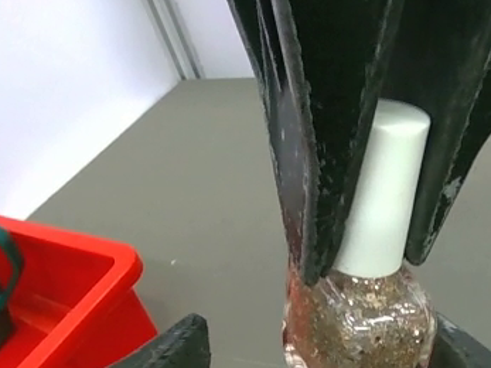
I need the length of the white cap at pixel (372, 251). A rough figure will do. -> 3 centimeters, roughly.
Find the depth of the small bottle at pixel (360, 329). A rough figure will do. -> Its depth is about 10 centimeters.
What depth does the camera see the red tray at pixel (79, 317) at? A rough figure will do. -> Looks like 31 centimeters.
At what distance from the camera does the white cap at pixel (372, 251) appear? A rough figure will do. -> Around 10 centimeters.
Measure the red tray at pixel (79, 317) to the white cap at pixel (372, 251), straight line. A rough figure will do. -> approx 26 centimeters
